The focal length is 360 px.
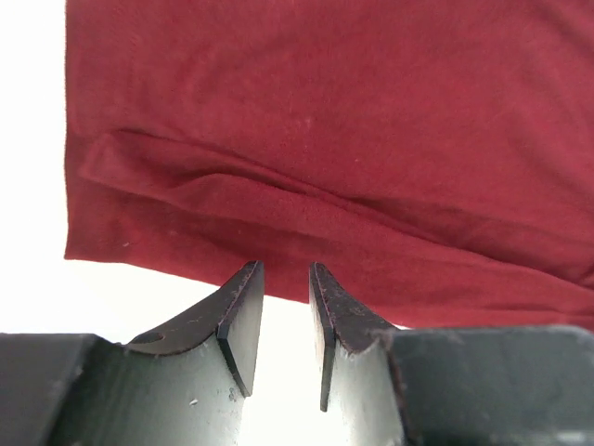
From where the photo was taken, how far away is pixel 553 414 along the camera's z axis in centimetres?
3.0

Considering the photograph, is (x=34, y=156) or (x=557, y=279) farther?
(x=557, y=279)

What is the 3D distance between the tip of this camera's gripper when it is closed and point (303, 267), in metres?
0.046

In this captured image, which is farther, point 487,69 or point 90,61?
point 487,69

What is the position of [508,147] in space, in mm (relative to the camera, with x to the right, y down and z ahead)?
(108, -42, 187)

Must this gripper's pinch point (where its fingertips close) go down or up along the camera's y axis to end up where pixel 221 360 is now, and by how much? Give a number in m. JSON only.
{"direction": "down", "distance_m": 0.020}

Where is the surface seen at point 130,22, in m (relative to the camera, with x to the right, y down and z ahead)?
(-0.069, -0.083, 0.146)

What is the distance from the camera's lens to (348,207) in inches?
7.27

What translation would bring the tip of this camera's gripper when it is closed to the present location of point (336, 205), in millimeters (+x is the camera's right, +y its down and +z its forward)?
(24, -27, 33)

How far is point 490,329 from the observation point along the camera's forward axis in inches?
1.34

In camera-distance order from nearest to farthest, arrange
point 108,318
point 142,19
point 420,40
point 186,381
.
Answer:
1. point 186,381
2. point 142,19
3. point 420,40
4. point 108,318

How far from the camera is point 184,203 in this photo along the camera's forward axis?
16.9 cm

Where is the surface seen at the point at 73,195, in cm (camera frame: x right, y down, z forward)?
(-10.3, -1.5, 16.4)

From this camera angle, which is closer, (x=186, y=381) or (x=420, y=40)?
(x=186, y=381)

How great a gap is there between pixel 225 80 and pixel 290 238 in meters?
0.080

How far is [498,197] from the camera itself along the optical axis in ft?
0.645

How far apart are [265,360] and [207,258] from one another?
0.256 feet

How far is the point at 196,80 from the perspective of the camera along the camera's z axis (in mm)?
158

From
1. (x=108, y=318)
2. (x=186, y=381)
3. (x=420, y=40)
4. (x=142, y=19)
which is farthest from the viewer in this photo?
(x=108, y=318)

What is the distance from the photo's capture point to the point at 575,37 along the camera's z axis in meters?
0.174

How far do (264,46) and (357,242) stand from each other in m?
0.103

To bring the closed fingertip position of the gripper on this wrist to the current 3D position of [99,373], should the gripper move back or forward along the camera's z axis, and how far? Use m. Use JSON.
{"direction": "back", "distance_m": 0.106}

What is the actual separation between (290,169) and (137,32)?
86 mm

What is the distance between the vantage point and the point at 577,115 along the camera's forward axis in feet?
0.598

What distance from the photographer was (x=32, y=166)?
6.29 inches

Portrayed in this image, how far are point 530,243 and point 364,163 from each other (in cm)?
11.4

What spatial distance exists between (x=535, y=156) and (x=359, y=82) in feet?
0.335
